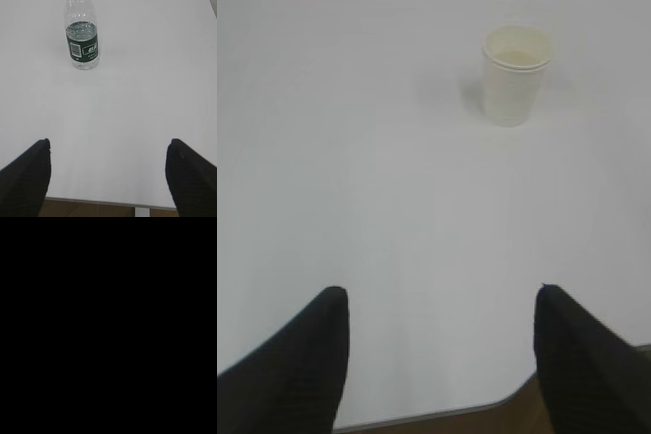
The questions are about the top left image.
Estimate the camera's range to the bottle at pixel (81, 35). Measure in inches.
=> 15.7 in.
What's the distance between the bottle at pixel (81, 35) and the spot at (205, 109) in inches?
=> Around 10.4 in, point to point.
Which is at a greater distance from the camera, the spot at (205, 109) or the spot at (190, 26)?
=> I'd go with the spot at (190, 26).
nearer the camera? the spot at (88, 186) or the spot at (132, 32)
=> The spot at (88, 186) is the nearer one.
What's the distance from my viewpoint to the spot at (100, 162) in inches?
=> Roughly 13.8 in from the viewpoint.
